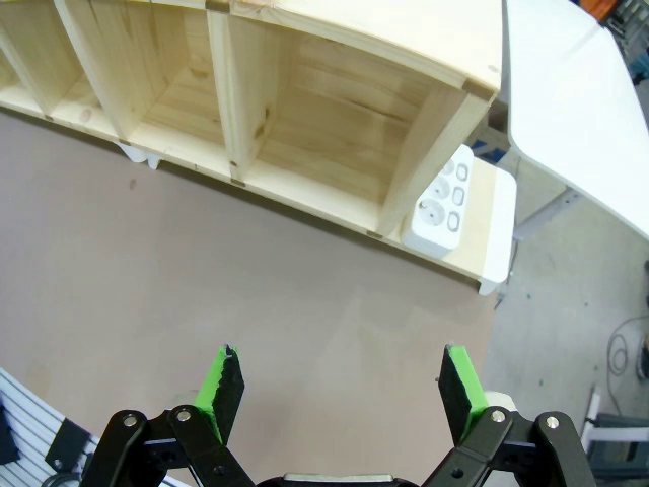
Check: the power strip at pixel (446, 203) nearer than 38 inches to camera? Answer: yes
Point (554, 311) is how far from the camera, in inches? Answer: 61.4 inches
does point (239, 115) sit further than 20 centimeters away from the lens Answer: yes
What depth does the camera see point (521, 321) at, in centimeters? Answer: 151.4 centimeters
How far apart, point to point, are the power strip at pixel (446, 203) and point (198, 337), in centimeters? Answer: 36.9 centimeters
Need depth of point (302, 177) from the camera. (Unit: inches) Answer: 18.3 inches
